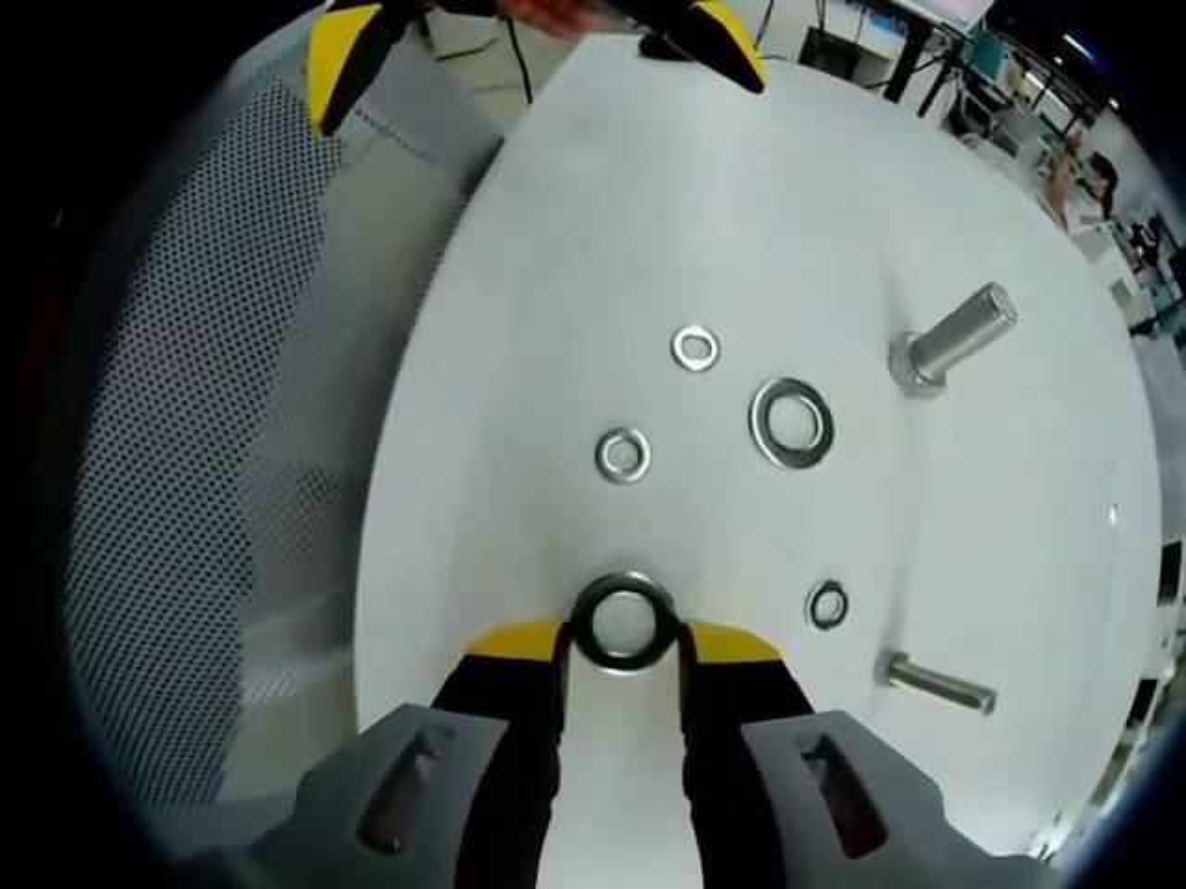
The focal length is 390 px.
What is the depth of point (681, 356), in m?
0.15
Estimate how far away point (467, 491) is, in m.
0.14
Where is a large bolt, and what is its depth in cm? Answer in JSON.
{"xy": [920, 356], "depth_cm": 12.6}
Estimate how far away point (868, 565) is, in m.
0.12
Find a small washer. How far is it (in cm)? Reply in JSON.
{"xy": [693, 332], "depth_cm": 14.9}
